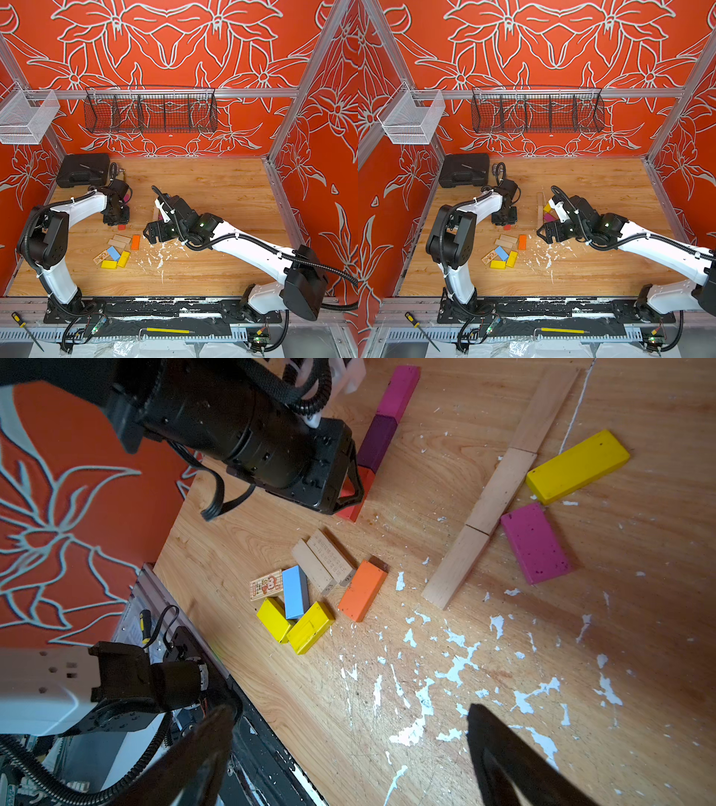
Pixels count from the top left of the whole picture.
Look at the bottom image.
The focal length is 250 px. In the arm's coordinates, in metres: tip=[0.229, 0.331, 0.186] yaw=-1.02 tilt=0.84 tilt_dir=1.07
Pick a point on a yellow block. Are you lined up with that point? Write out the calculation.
Yellow block: at (577, 467)
Spot straight below the gripper: (437, 674)
Offset right in the picture ≈ 0.125 m
Offset up in the picture ≈ 0.158 m
Picture right, in the arm's axes = (cos(yaw), sin(yaw)) = (cos(-1.02), sin(-1.02)) = (0.523, -0.852)
Picture up, in the arm's axes = (-sin(yaw), cos(yaw)) = (0.852, 0.523)
Move = offset right · picture right + offset up · picture up = 0.125 · (0.523, -0.852) + 0.158 · (0.852, 0.523) = (0.200, -0.024) m
Goal = tip + move = (0.229, 0.331) + (0.200, -0.024) = (0.429, 0.307) m
Length of the move = √(0.200² + (-0.024)²) = 0.201 m
Lined up (within 0.02 m)? 0.201 ≥ 0.02, so no
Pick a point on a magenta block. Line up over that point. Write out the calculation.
Magenta block: at (535, 543)
Spot straight below the gripper: (437, 674)
Offset right in the picture ≈ 0.089 m
Offset up in the picture ≈ 0.103 m
Picture right, in the arm's axes = (cos(yaw), sin(yaw)) = (cos(-1.02), sin(-1.02)) = (0.523, -0.852)
Picture up, in the arm's axes = (-sin(yaw), cos(yaw)) = (0.852, 0.523)
Move = offset right · picture right + offset up · picture up = 0.089 · (0.523, -0.852) + 0.103 · (0.852, 0.523) = (0.134, -0.022) m
Goal = tip + move = (0.229, 0.331) + (0.134, -0.022) = (0.363, 0.309) m
Length of the move = √(0.134² + (-0.022)²) = 0.136 m
Lined up before moving (within 0.02 m)? 0.136 ≥ 0.02, so no
